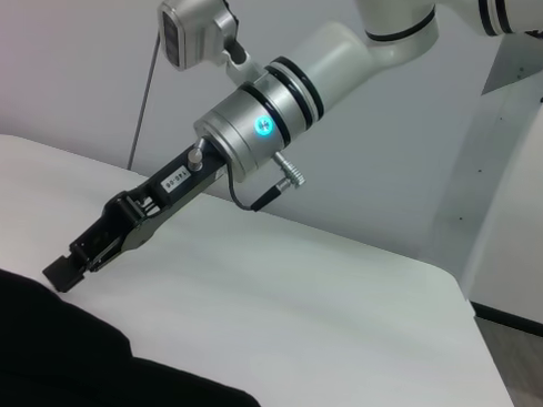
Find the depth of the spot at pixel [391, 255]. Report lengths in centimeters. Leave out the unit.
79.8

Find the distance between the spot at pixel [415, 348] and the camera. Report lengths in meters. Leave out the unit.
0.572

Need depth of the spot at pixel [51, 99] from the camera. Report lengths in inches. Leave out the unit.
32.2

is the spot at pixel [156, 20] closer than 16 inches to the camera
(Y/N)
N

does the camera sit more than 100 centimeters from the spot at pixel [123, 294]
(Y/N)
N

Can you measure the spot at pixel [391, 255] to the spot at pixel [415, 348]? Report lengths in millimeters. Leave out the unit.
236

